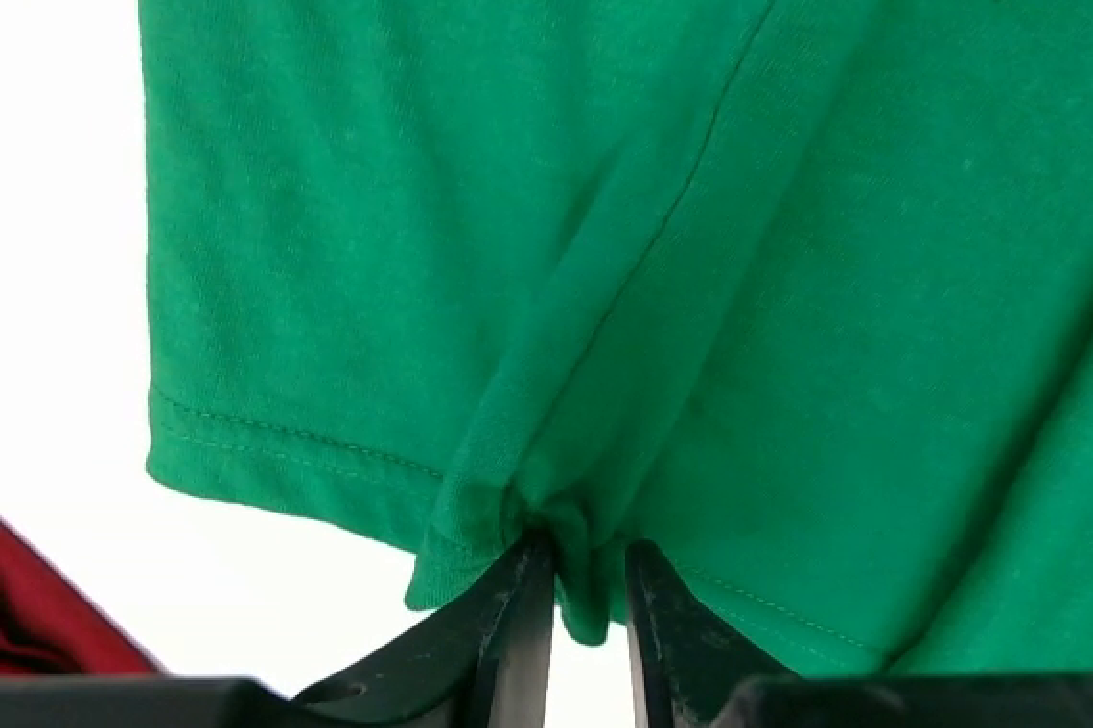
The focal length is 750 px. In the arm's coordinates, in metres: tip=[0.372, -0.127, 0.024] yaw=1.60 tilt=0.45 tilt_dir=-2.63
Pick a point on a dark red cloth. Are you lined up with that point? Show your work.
Dark red cloth: at (52, 635)
Where the gripper would land: (599, 522)
Offset right in the image ≈ -0.149 m
Offset up in the image ≈ -0.048 m
Image right, in the arm's axes = (cos(yaw), sin(yaw)) = (cos(1.60), sin(1.60)) = (-0.029, 1.000)
Image up, in the arm's axes = (-sin(yaw), cos(yaw)) = (-1.000, -0.029)
Move = offset right × image right + offset up × image up = -0.149 × (-0.029, 1.000) + (-0.048) × (-1.000, -0.029) = (0.052, -0.148) m
Target = tip + move = (0.372, -0.127) + (0.052, -0.148) = (0.424, -0.275) m
Distance to move = √(0.052² + (-0.148)²) = 0.157 m
Lined up (within 0.02 m)? 0.157 ≥ 0.02, so no
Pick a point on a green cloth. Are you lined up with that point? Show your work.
Green cloth: at (825, 294)
Where the gripper would land: (599, 522)
Offset right in the image ≈ 0.039 m
Offset up in the image ≈ 0.050 m
Image right, in the arm's axes = (cos(yaw), sin(yaw)) = (cos(1.60), sin(1.60)) = (-0.029, 1.000)
Image up, in the arm's axes = (-sin(yaw), cos(yaw)) = (-1.000, -0.029)
Move = offset right × image right + offset up × image up = 0.039 × (-0.029, 1.000) + 0.050 × (-1.000, -0.029) = (-0.051, 0.038) m
Target = tip + move = (0.372, -0.127) + (-0.051, 0.038) = (0.321, -0.089) m
Distance to move = √((-0.051)² + 0.038²) = 0.064 m
Lined up (within 0.02 m)? 0.064 ≥ 0.02, so no
